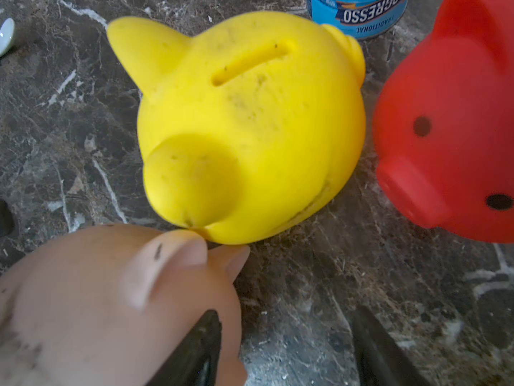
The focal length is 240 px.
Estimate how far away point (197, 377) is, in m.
0.075
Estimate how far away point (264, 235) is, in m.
0.109
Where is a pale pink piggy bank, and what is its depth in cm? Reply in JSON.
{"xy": [77, 325], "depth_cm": 8.2}
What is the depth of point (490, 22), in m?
0.072
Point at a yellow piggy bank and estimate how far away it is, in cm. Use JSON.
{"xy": [252, 114], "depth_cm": 8.5}
